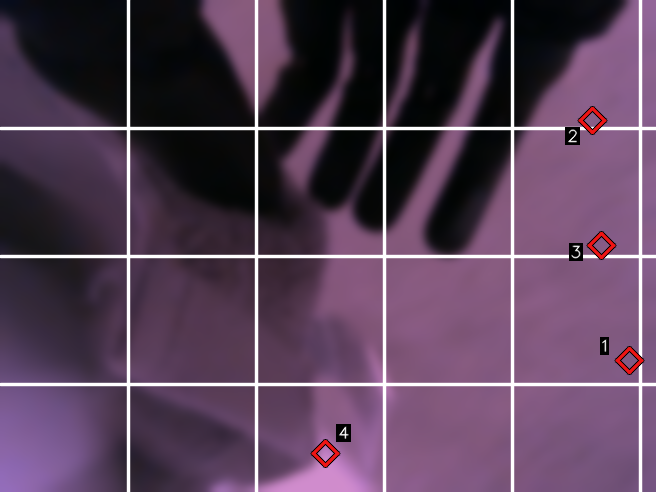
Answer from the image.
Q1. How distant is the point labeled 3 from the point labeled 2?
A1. Roughly 16.5 cm

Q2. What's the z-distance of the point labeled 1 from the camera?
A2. Roughly 50.7 cm

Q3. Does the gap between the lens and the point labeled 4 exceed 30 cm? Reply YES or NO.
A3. YES

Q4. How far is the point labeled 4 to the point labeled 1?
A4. Roughly 41.0 cm

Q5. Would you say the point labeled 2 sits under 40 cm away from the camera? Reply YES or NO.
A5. NO

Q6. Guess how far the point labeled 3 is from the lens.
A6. Roughly 52.0 cm

